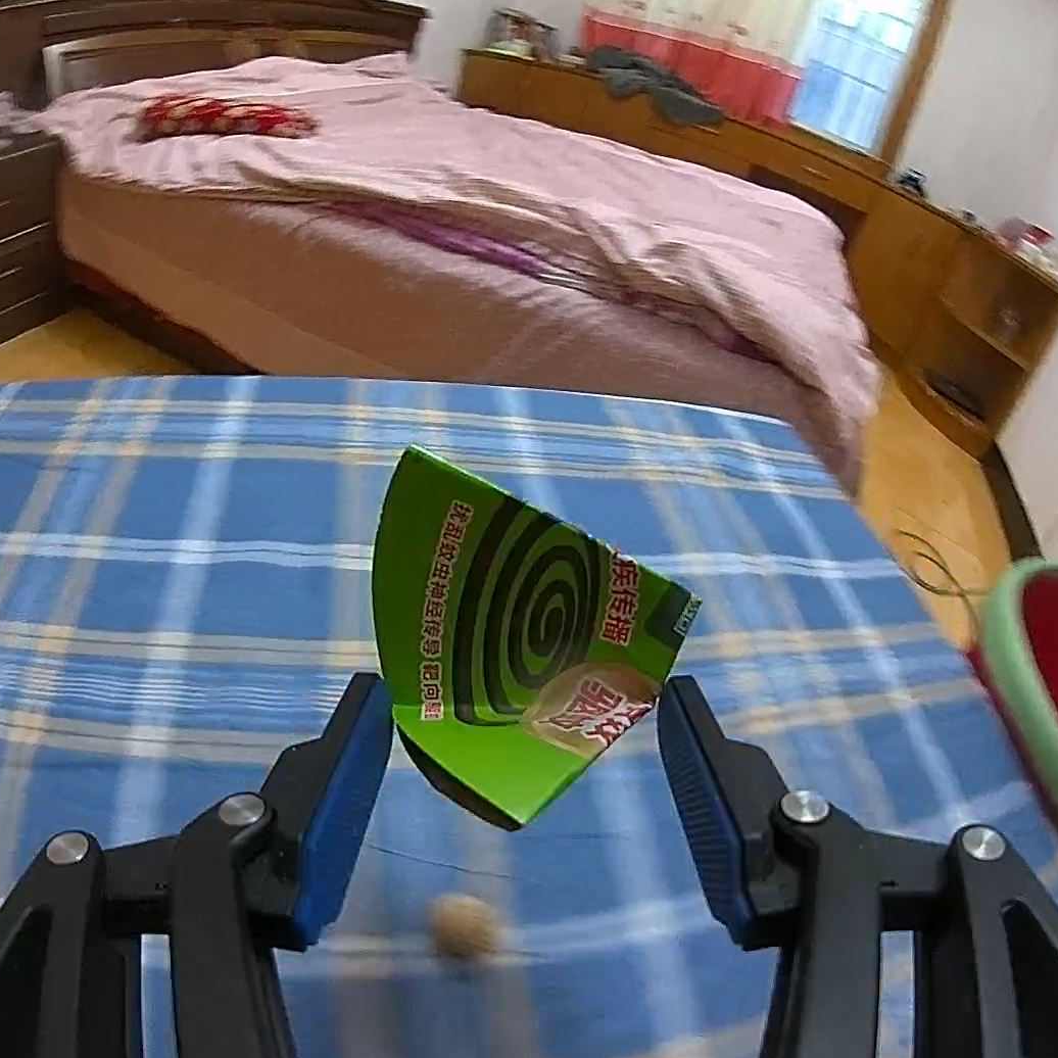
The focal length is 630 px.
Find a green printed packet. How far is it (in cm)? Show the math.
Position in the image: (525, 642)
Edge pixels: (372, 591), (629, 724)
Size in the image = √((629 - 372)² + (724 - 591)²) = 289 px
Physical size ≈ 5.8 cm
Distance = focal length × physical size / size in the image = 630 × 5.8 / 289 = 12.6 cm
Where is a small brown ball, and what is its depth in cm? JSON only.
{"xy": [463, 923], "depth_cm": 14.3}
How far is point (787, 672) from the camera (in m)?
0.247
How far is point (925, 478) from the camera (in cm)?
177.2
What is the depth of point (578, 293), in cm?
82.0
